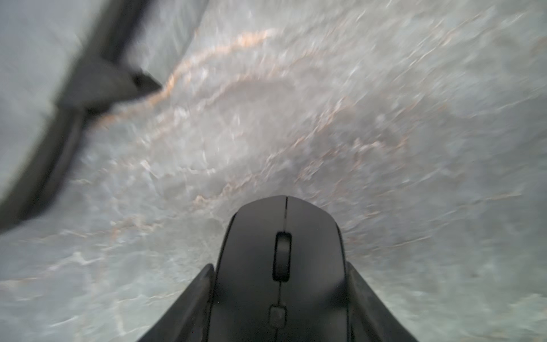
Of the spot at <251, 322> and the spot at <459, 102>, which sits deeper in the scene? -> the spot at <459, 102>
Of the spot at <177, 88> and the spot at <219, 257>, which sits deeper in the scene? -> the spot at <177, 88>
I need to know: is the spot at <113, 136> over 10 inches from the camera? -> no
Tell me if the spot at <210, 209> is beyond 10 inches from the camera. -> no
Give me the depth of the spot at <194, 62>. -> 6.5 inches
